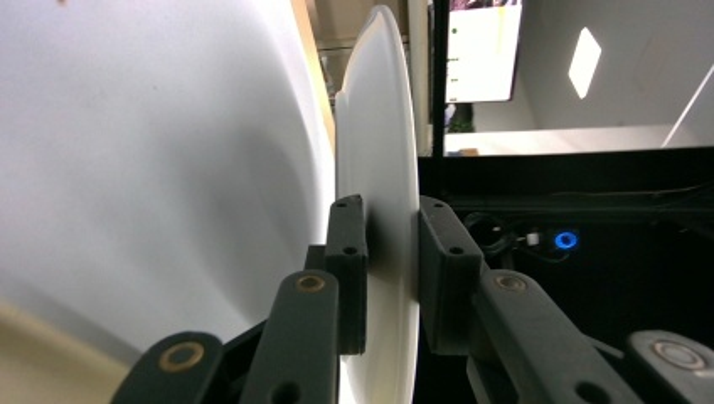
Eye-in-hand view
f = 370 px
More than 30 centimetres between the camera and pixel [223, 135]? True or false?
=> False
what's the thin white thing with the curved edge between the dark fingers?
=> a plate, seen edge-on
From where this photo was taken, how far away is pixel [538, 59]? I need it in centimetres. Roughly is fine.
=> 329
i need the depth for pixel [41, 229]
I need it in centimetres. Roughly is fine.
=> 9
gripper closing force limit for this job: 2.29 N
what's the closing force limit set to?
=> 2.29 N
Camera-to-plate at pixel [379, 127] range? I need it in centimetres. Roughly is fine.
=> 12
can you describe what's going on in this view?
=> a dark two-fingered gripper is holding a thin white dish on its edge, next to a pale white surface. the right side is mostly dark, with some cables and a glowing blue ring. past that there's a grey area with a bright light patch and what looks like a lit screen.
